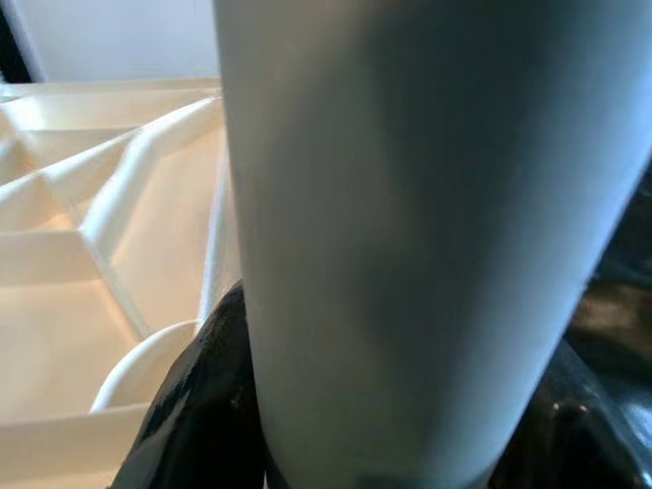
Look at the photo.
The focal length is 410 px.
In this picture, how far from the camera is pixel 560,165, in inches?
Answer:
1.8 inches
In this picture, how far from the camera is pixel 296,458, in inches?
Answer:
2.3 inches
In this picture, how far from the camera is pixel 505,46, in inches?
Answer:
1.6 inches
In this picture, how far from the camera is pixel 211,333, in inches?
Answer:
2.6 inches
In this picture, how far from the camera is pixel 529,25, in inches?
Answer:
1.6 inches
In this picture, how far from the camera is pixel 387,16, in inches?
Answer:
1.6 inches
